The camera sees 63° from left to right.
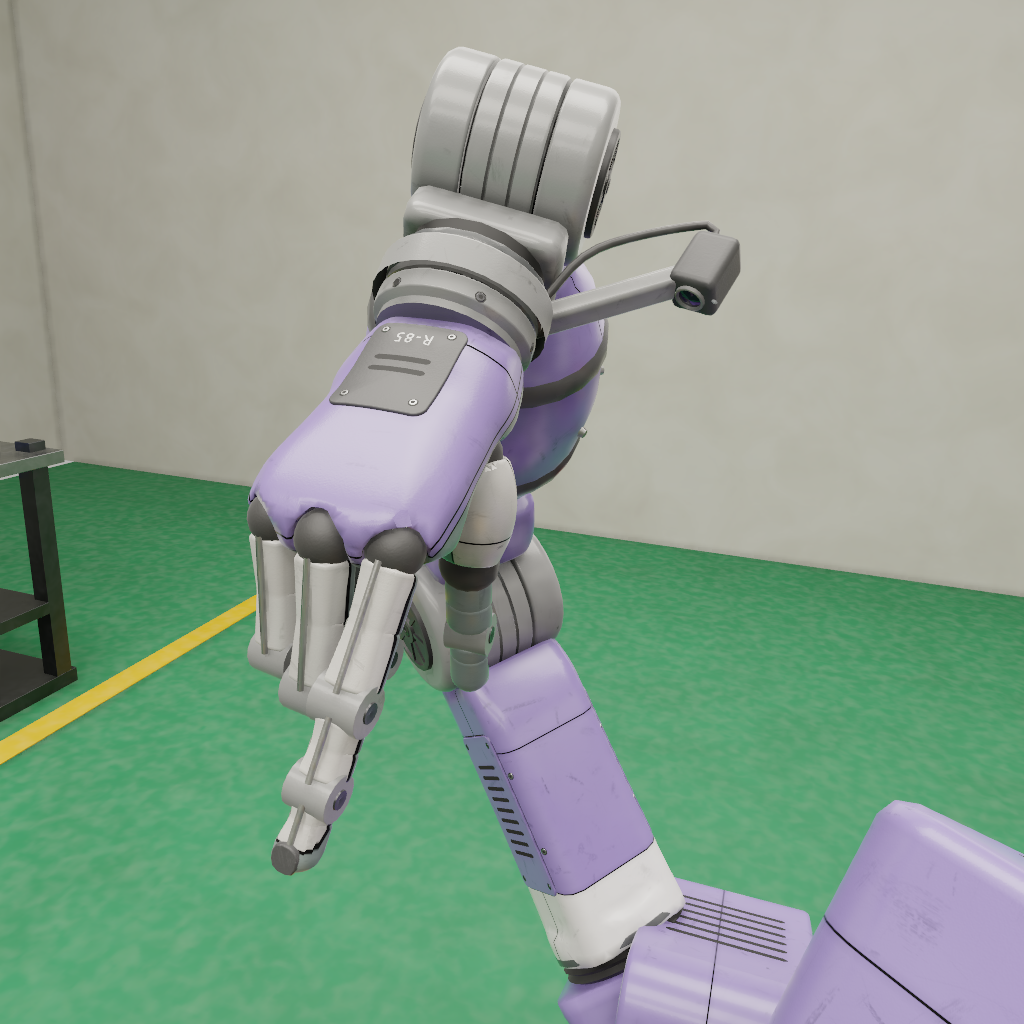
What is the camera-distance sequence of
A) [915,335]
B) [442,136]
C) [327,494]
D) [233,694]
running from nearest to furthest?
1. [327,494]
2. [442,136]
3. [233,694]
4. [915,335]

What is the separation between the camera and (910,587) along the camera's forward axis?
13.532 feet

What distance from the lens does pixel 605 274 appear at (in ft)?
14.159

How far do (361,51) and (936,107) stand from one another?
285.0 centimetres

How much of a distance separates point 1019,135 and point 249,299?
13.286 feet

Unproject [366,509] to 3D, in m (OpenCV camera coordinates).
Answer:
(-0.040, -0.001, 0.228)

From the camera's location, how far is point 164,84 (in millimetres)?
4849

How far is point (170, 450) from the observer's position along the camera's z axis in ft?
18.095

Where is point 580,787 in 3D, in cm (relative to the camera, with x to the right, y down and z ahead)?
(4.1, 16.3, 49.4)

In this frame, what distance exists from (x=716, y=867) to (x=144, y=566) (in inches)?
117.29

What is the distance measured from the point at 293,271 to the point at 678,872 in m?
4.006

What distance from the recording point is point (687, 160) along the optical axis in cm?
405.1

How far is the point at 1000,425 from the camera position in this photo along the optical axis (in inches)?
153.86

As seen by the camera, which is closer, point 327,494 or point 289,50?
point 327,494

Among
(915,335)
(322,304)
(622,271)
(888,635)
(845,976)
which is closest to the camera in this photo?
(845,976)

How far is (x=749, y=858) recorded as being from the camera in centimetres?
215.6

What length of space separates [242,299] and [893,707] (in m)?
4.144

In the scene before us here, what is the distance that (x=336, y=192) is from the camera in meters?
4.677

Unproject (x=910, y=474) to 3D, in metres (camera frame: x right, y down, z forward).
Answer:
(1.953, -0.184, 4.089)

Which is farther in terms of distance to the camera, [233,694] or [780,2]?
[780,2]

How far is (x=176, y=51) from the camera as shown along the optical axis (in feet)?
15.655

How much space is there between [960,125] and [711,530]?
216.7 cm

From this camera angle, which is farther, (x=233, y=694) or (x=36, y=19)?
(x=36, y=19)
